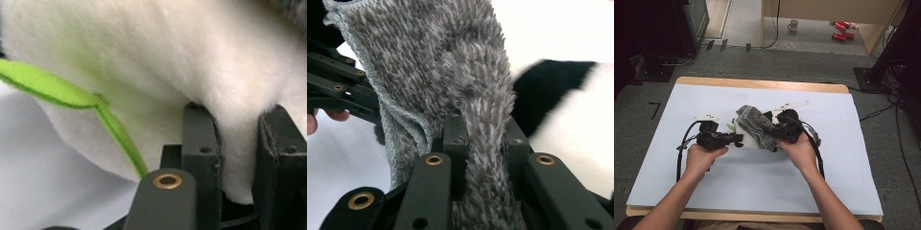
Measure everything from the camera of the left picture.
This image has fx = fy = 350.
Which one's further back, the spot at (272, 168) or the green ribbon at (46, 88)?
The green ribbon at (46, 88) is further away.
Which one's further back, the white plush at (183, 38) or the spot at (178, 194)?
The white plush at (183, 38) is further away.
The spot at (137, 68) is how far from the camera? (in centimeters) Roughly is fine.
The camera is 11 centimeters from the spot at (137, 68).
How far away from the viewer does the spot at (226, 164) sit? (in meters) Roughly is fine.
Depth: 0.10 meters.
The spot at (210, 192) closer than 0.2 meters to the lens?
Yes.
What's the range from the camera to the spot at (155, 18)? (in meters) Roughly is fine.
Estimated at 0.11 meters.
